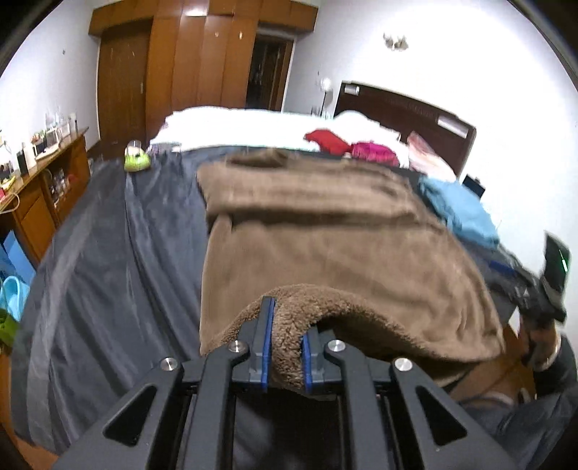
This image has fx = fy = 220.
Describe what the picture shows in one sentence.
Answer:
A gripper with blue fingers holds the edge of a brown fleece item spread over a dark grey bed in a bedroom, with another gripper visible at the right.
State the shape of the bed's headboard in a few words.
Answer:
roughly rectangular
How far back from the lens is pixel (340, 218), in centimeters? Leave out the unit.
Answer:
35.1
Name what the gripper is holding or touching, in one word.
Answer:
fabric
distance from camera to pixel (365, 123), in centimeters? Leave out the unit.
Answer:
167.2
